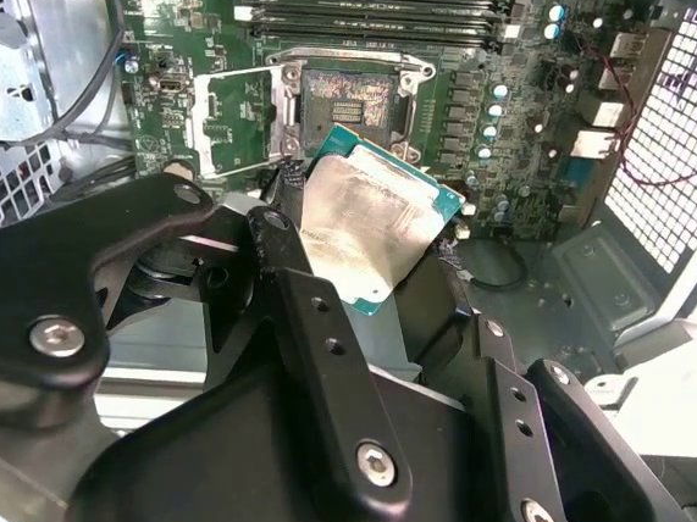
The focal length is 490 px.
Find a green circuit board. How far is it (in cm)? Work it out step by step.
Position in the image: (440, 61)
Opposite edges: (125, 102), (575, 102)
Span in pixels = 575 - 125 = 450 px
True span ≈ 28.3 cm
Distance = focal length × true span / span in pixels = 490 × 28.3 / 450 = 30.8 cm
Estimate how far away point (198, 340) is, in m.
0.259
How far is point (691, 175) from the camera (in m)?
0.228
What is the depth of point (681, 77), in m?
0.238
